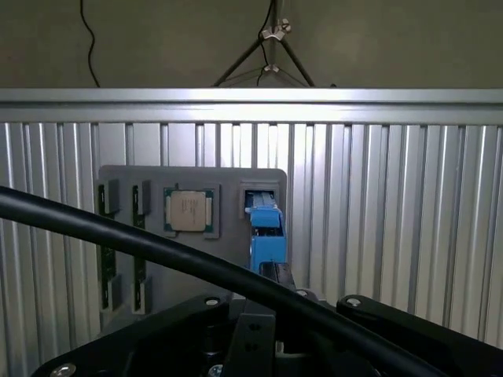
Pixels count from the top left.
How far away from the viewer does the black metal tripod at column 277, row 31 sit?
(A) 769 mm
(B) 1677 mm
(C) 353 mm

A

